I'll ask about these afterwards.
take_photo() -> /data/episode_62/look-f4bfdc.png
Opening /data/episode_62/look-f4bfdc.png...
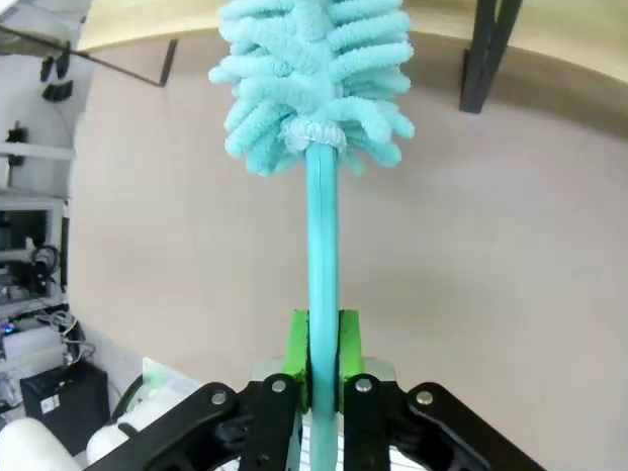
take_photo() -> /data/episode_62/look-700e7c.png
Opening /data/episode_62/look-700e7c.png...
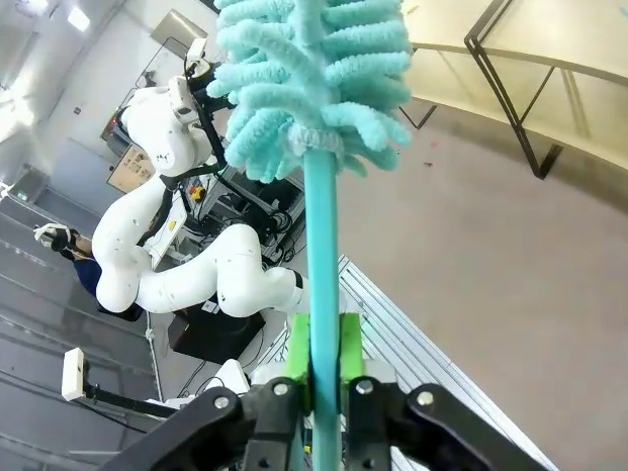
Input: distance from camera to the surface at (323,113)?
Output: 4.1 inches
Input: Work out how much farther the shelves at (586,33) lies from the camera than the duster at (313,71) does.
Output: 7.9 inches
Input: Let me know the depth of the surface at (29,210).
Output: 160.9 inches
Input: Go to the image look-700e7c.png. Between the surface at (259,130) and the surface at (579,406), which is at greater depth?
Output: the surface at (579,406)
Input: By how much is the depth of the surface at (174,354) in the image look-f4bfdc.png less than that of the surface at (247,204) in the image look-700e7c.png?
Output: 77.5 inches
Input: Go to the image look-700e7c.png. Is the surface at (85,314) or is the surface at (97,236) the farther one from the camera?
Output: the surface at (85,314)
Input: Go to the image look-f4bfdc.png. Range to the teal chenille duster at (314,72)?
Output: 4.1 inches
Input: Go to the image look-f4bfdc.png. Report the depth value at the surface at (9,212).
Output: 56.6 inches
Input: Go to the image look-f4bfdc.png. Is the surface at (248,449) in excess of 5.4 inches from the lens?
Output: nope
